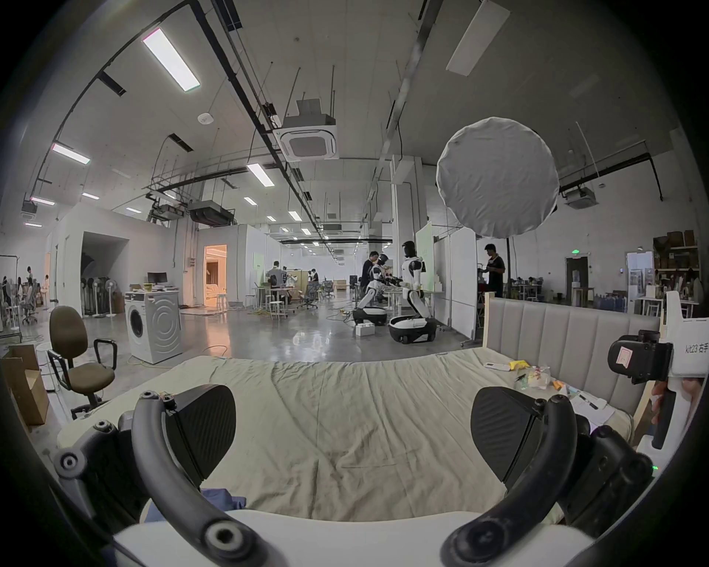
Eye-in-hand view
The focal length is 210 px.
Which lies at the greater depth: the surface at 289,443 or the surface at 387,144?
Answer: I'd go with the surface at 387,144.
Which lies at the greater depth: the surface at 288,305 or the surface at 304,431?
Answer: I'd go with the surface at 288,305.
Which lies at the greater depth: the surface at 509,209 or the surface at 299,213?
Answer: I'd go with the surface at 299,213.
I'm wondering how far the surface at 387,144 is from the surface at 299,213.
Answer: ~4.58m
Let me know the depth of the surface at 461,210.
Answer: The depth is 1.29m.
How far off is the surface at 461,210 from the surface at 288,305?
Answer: The distance is about 6.30m.
